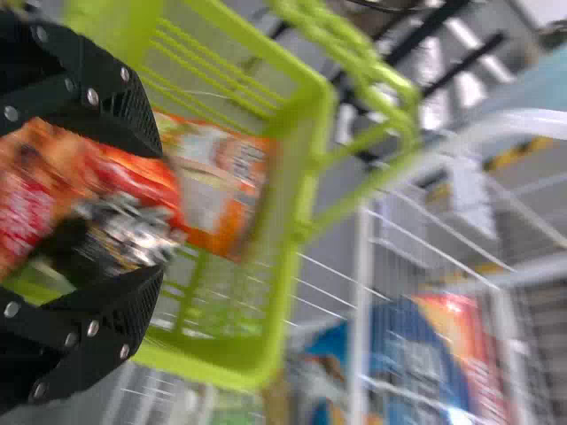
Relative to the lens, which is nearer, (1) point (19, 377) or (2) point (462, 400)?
(1) point (19, 377)

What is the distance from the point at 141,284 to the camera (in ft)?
0.502

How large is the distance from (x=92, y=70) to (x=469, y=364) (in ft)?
1.464

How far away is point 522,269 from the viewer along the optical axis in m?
0.450

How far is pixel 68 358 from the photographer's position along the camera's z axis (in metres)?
0.111

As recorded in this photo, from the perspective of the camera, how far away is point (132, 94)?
142 mm

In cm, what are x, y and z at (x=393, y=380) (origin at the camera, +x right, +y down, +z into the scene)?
(11.9, 19.0, 38.7)

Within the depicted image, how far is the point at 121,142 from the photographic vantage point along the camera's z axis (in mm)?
150

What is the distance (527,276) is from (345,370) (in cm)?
26.1

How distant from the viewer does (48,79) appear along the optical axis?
0.102 meters

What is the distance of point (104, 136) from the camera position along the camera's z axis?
0.467 feet

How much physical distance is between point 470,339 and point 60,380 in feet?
1.397

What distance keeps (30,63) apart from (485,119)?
298 millimetres

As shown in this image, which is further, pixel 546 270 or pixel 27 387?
pixel 546 270

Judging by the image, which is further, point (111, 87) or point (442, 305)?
point (442, 305)

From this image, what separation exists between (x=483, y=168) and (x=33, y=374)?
7.196ft

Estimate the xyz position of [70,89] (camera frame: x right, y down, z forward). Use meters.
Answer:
(-0.068, -0.038, 0.108)

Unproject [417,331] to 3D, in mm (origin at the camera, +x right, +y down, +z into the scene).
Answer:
(152, 142, 406)

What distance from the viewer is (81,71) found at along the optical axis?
0.368 ft

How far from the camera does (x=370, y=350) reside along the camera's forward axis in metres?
0.408

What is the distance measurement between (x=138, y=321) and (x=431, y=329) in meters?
0.358
